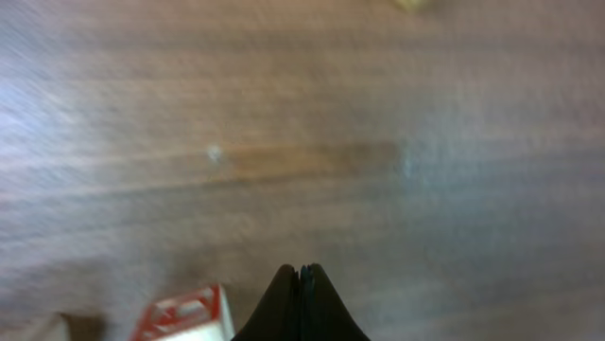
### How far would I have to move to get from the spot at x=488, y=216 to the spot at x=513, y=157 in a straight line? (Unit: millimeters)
Roughly 33 millimeters.

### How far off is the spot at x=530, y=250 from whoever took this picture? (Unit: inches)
Depth: 6.5 inches.

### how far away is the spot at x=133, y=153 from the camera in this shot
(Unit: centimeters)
Approximately 11.6 centimeters.

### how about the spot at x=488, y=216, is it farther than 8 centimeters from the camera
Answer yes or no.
Yes.

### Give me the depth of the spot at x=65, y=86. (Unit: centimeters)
10.9 centimeters from the camera.

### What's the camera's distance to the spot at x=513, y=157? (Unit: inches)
I'd say 6.2 inches.

